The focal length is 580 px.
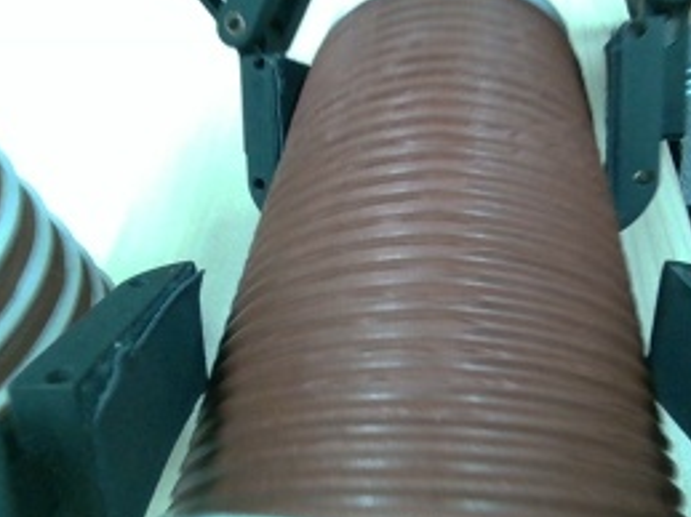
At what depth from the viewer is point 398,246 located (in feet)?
0.257

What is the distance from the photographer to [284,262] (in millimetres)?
88

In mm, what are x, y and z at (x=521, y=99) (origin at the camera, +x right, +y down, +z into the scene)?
(31, -28, 101)

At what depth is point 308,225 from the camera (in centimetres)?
8.9

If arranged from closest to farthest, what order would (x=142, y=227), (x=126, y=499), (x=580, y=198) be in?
(x=126, y=499)
(x=580, y=198)
(x=142, y=227)

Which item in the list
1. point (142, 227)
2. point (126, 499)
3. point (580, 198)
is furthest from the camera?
point (142, 227)

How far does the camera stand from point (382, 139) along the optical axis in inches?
3.51

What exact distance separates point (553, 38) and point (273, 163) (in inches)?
2.59

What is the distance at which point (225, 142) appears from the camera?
10.98 inches

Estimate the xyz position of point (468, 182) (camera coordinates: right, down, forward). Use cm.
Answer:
(1.8, -1.1, 8.4)

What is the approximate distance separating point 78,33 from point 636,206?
1.203ft

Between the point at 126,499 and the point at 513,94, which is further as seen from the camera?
the point at 513,94

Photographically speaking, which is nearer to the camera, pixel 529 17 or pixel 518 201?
pixel 518 201

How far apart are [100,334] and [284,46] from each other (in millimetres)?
87

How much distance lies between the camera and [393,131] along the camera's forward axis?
0.089m

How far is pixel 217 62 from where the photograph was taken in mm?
323

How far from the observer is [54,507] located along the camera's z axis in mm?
67

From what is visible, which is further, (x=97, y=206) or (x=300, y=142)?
(x=97, y=206)

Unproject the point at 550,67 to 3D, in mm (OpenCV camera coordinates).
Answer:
(39, -37, 109)

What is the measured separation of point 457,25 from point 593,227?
4.6 cm

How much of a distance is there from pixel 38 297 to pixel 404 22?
109mm

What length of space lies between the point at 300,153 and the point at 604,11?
27.4 centimetres

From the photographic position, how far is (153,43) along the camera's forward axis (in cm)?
34.7
